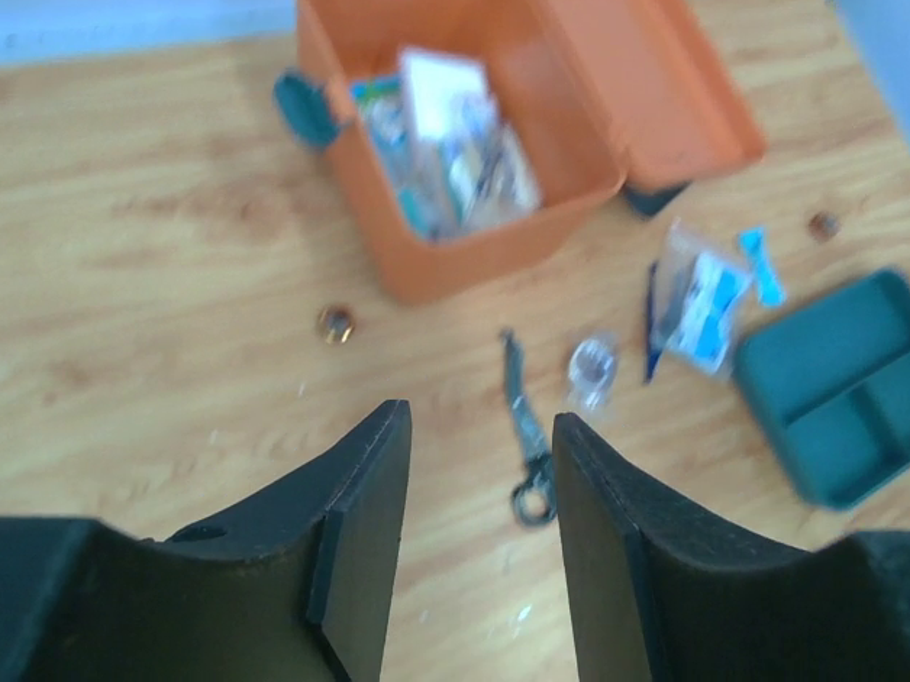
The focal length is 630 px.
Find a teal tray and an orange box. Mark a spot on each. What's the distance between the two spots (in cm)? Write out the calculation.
Teal tray: pixel (857, 388), depth ≈ 55.1 cm
Orange box: pixel (600, 138), depth ≈ 41.5 cm
Difference across the image ≈ 31.0 cm
Depth difference = 55.1 − 41.5 = 13.6 cm
Straight-line distance = √(difference across the image² + depth difference²) = √(31.0² + 13.6²) = 33.9 cm
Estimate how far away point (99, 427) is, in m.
0.40
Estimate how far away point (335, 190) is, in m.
0.49
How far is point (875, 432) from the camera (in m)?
0.55
